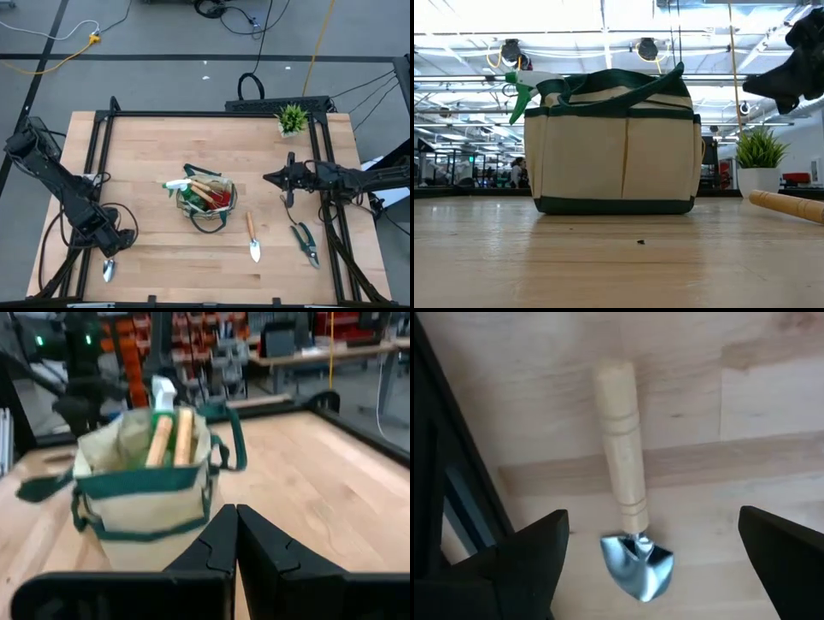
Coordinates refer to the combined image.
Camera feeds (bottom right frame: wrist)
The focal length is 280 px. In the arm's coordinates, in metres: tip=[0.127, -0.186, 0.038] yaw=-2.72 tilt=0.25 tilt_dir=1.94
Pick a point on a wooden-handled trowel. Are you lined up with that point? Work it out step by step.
Wooden-handled trowel: at (623, 475)
Where the gripper would land: (645, 445)
Gap right in the image ≈ -0.013 m
Gap up in the image ≈ -0.011 m
Image right, in the arm's axes = (cos(yaw), sin(yaw)) = (cos(-2.72), sin(-2.72)) = (-0.912, -0.409)
Image up, in the arm's axes = (-sin(yaw), cos(yaw)) = (0.409, -0.912)
Move = gap right · image right + gap up · image up = -0.013 · (-0.912, -0.409) + (-0.011) · (0.409, -0.912) = (0.007, 0.015) m
Goal = tip + move = (0.127, -0.186) + (0.007, 0.015) = (0.134, -0.171) m
Length of the move = √(0.007² + 0.015²) = 0.017 m
Lined up (within 0.02 m)? 0.017 < 0.02, so yes
